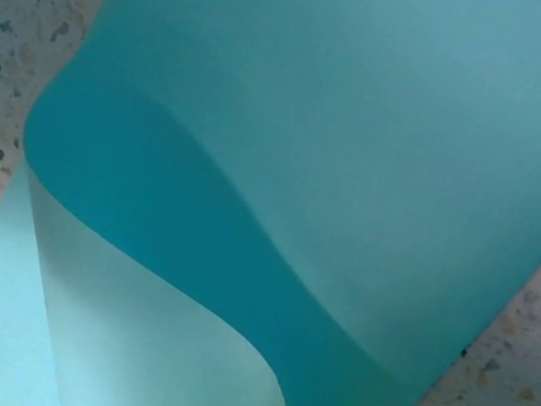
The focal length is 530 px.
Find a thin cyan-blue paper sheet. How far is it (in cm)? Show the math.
Position in the image: (307, 162)
Opposite edges: (90, 30), (456, 353)
Apparent size = √((456 − 90)² + (353 − 30)²) = 488 px
Actual size ≈ 9.6 cm
Depth = focal length × actual size ÷ apparent size = 530 × 9.6 ÷ 488 = 10.4 cm
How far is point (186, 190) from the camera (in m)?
0.106
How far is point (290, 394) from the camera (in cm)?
10.4
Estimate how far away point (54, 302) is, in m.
0.117
